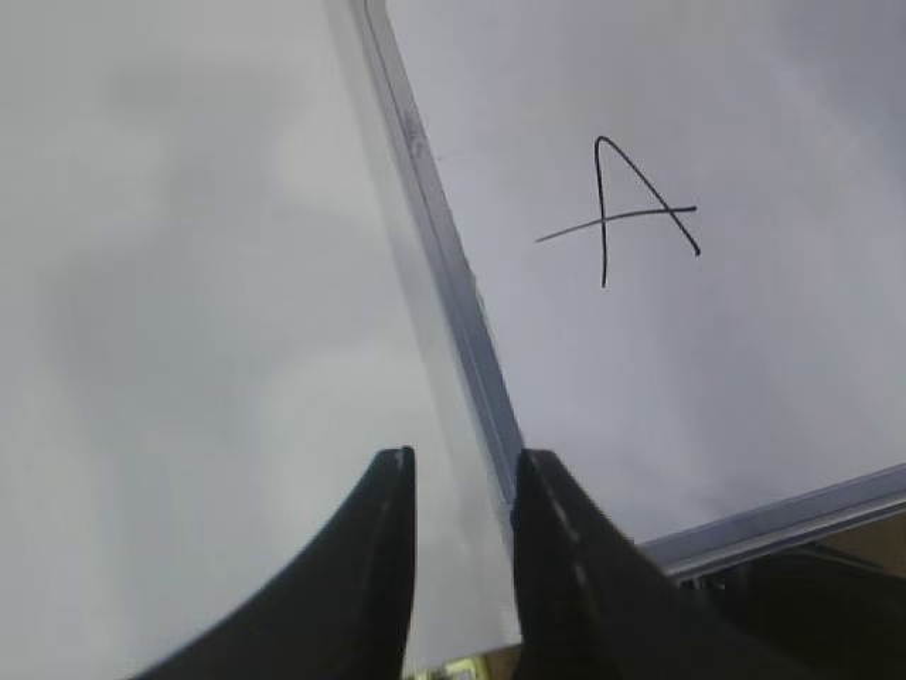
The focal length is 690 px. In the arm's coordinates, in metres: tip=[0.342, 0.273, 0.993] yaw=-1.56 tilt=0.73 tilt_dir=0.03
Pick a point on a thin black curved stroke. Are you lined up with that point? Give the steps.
Thin black curved stroke: pixel (666, 208)
Spot straight below the gripper: (465, 558)
Offset right in the image ≈ 0.105 m
Offset up in the image ≈ 0.175 m
Image right, in the arm's axes = (cos(yaw), sin(yaw)) = (cos(-1.56), sin(-1.56)) = (0.011, -1.000)
Image up, in the arm's axes = (-sin(yaw), cos(yaw)) = (1.000, 0.011)
Move = offset right * image right + offset up * image up = 0.105 * (0.011, -1.000) + 0.175 * (1.000, 0.011) = (0.176, -0.103) m
Target = tip + move = (0.342, 0.273) + (0.176, -0.103) = (0.518, 0.170) m
Distance to move = sqrt(0.176^2 + (-0.103)^2) = 0.204 m
Lined up (within 0.02 m)? 0.204 >= 0.02, so no
